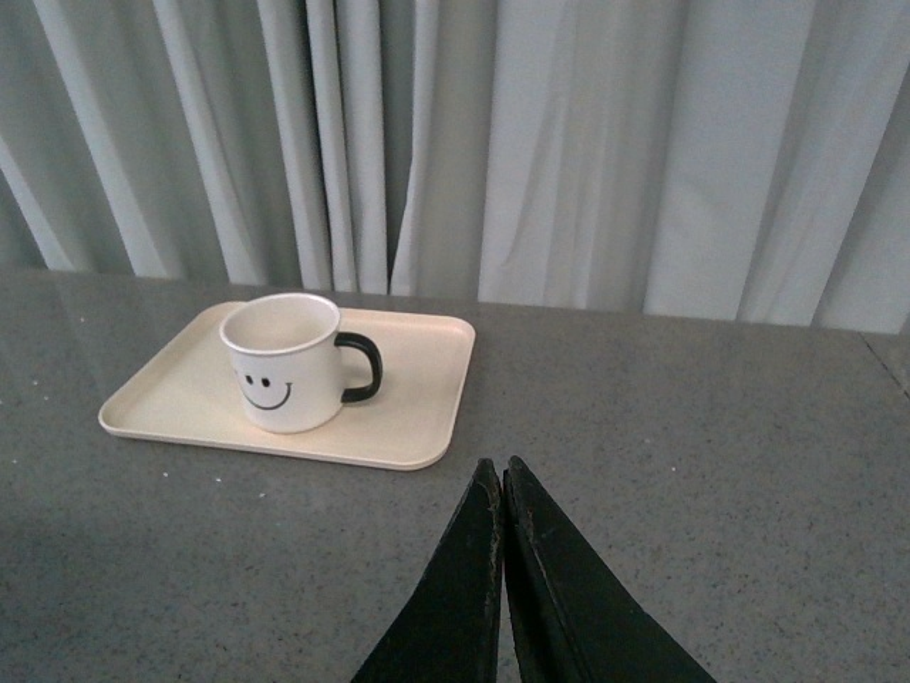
need width of the mug at pixel <282, 394>
A. 1.4 in
B. 2.4 in
C. 0.8 in
D. 4.1 in
Answer:
D
How far is the mug at pixel <282, 394> from me, looking through this camera?
A. 47.5 in
B. 78.9 in
C. 28.7 in
D. 17.3 in
Answer:
D
